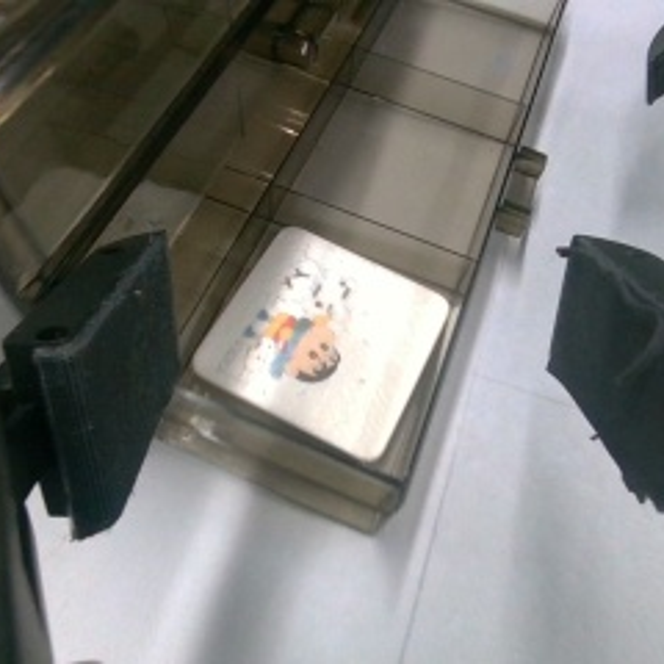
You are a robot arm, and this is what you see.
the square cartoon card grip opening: 0.06m
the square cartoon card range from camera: 0.17m
